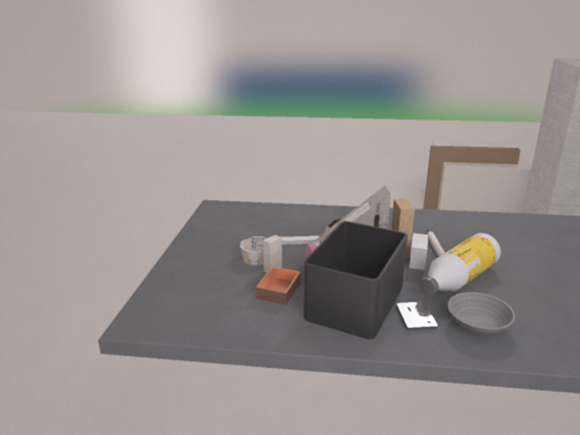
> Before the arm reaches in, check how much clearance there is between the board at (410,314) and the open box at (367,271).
around 0.6 cm
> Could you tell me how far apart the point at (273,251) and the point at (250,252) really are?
around 5.6 cm
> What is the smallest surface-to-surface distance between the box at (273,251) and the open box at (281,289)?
around 1.0 cm
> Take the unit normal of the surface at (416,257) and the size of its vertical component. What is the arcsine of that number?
around 0 deg
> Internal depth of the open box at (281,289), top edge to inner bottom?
around 2.0 cm
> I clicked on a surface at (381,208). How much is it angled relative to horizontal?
around 89 deg
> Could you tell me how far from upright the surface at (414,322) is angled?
around 88 deg
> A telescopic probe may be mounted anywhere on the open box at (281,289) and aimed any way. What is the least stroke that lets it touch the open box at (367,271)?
around 4.0 cm
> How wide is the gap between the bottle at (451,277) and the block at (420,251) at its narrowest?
around 3.0 cm
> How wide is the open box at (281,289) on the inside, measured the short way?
around 4.9 cm
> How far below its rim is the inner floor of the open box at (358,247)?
around 9.9 cm
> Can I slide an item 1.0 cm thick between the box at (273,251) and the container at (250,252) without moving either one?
yes
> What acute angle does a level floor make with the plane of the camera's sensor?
around 65 deg
